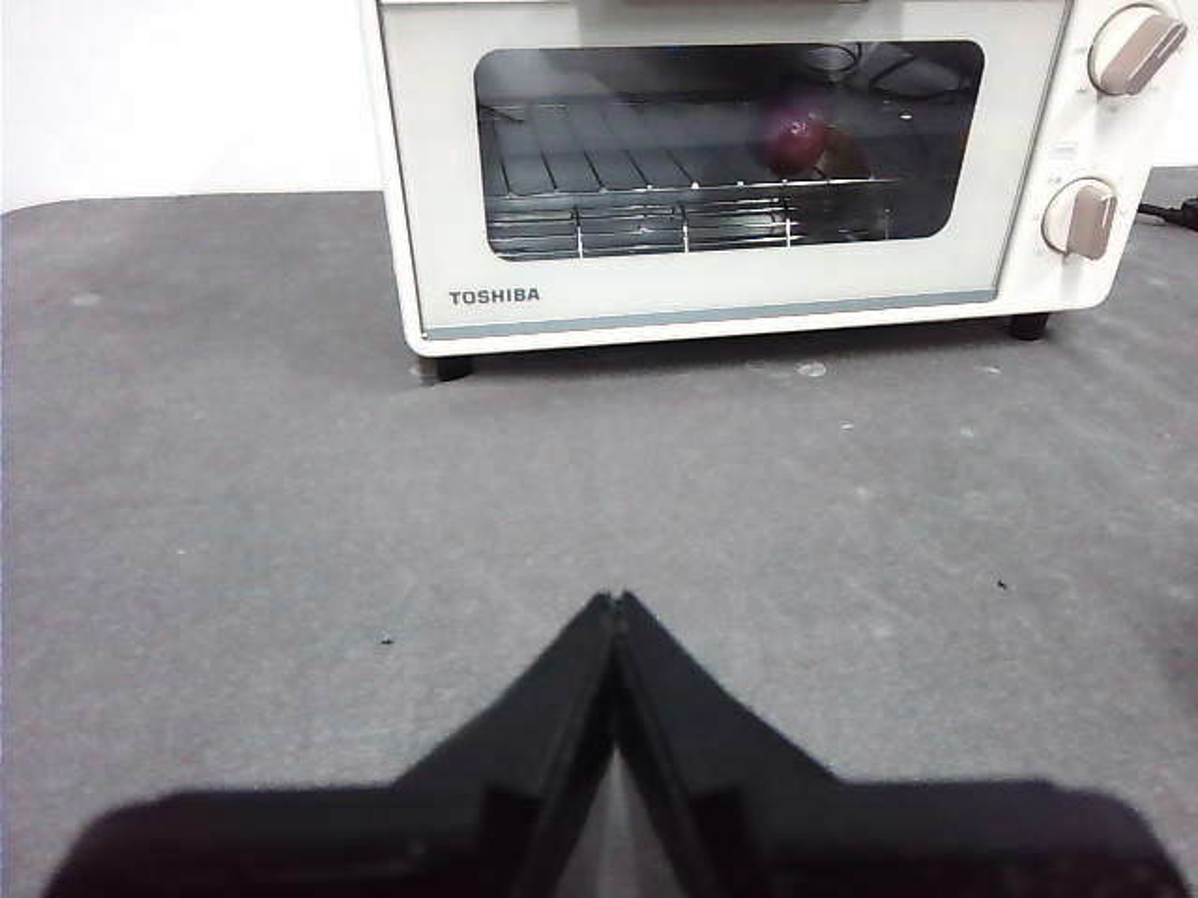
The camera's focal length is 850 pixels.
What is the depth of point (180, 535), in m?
0.33
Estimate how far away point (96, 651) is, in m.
0.28
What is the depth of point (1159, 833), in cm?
23.0
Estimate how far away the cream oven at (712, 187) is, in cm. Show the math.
Actual size: about 34.9 cm
Opposite edges: (386, 187), (1142, 187)
Size in pixels = 1142 - 386 = 756 px
Depth = focal length * actual size / size in pixels = 850 * 34.9 / 756 = 39.2 cm
